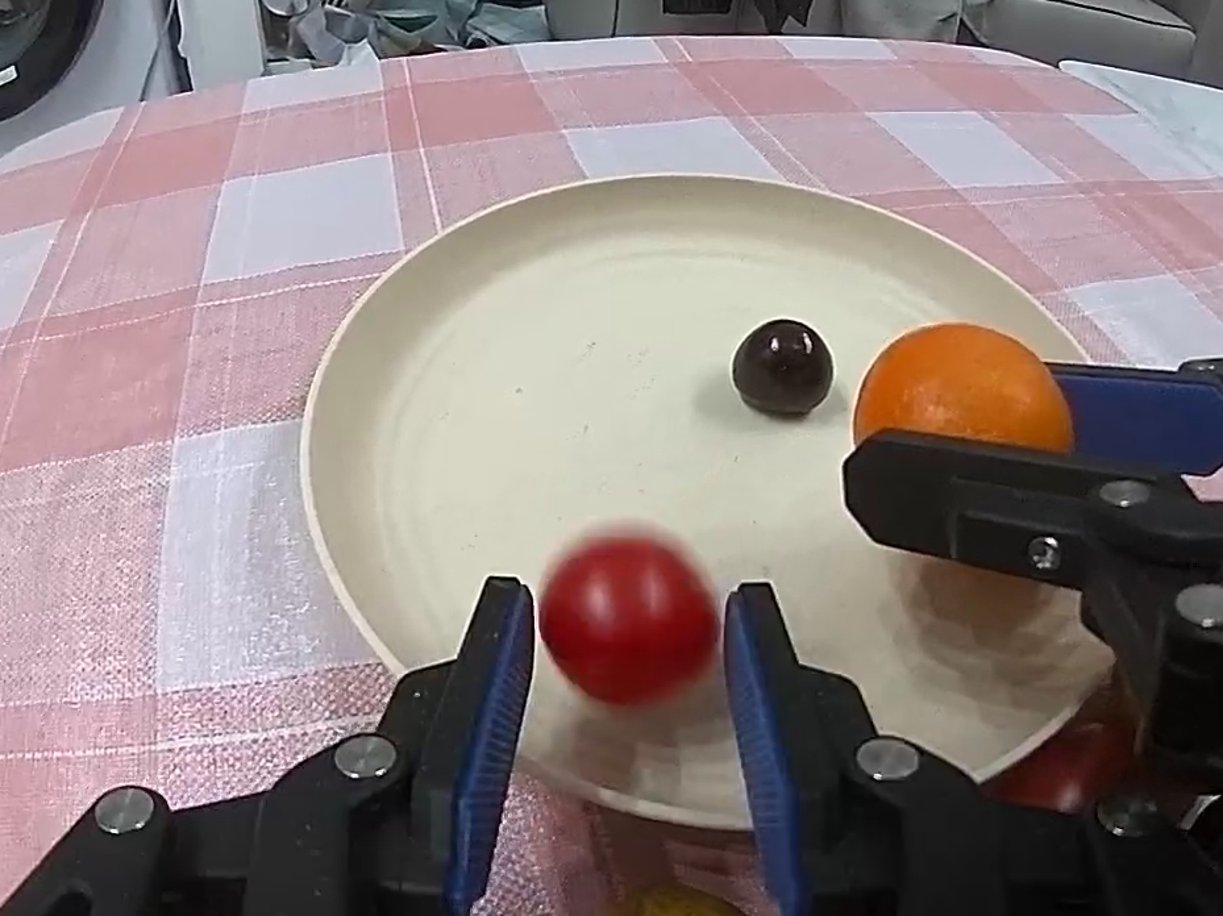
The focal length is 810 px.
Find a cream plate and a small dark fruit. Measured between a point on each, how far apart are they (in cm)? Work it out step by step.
Cream plate: pixel (521, 359), depth: about 21.3 cm
Small dark fruit: pixel (781, 366), depth: about 19.4 cm
Difference in the image plane: about 6.5 cm
Depth difference = 21.3 - 19.4 = 1.9 cm
Straight-line distance = sqrt(difference in the image plane^2 + depth difference^2) = sqrt(6.5^2 + 1.9^2) = 6.8 cm
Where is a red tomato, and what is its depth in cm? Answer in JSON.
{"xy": [629, 623], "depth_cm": 11.6}
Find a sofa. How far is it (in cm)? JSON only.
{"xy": [1082, 25], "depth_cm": 110.9}
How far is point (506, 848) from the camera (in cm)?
12.7
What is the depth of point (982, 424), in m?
0.12
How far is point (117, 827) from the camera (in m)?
0.06
